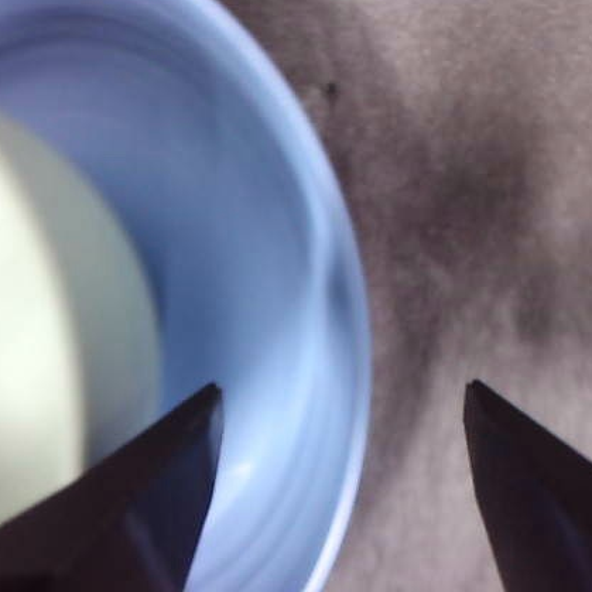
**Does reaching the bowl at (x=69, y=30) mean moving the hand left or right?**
Left

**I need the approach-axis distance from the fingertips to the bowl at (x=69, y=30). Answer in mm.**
84 mm

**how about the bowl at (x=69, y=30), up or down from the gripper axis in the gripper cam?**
Up

